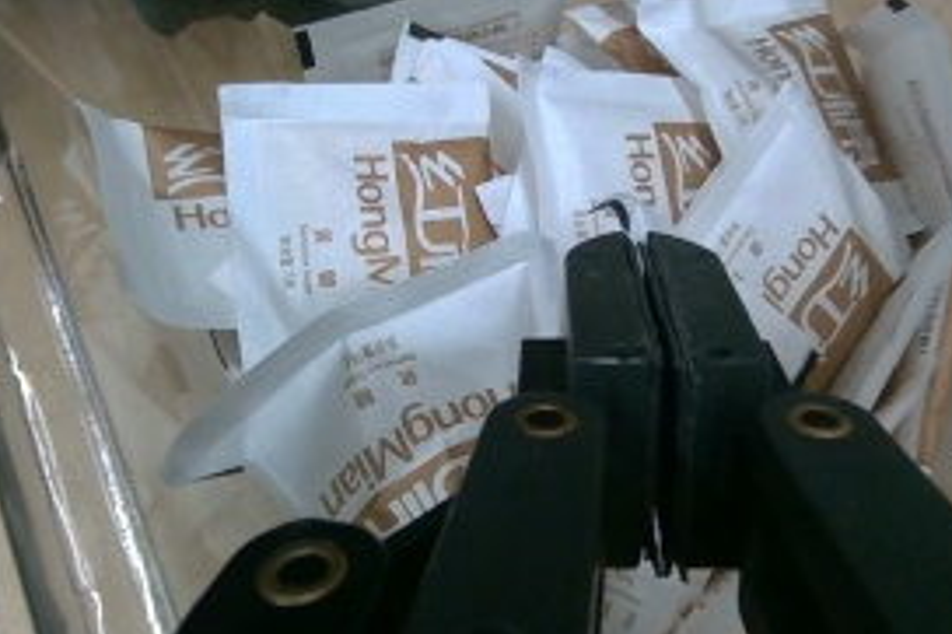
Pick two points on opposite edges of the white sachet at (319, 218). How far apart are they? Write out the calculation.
True size ≈ 4.3 cm
Opposite edges: (232, 224), (477, 209)
Size in pixels = √((477 − 232)² + (224 − 209)²) = 245 px
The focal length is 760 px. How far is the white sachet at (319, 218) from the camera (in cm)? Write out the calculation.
Distance = focal length × true size ÷ size in pixels = 760 × 4.3 ÷ 245 = 13.3 cm
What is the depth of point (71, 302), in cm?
10.1
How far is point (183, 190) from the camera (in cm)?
14.2
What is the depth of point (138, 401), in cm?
10.6
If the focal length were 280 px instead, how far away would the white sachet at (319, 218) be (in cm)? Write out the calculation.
Distance = focal length × true size ÷ size in pixels = 280 × 4.3 ÷ 245 = 4.9 cm
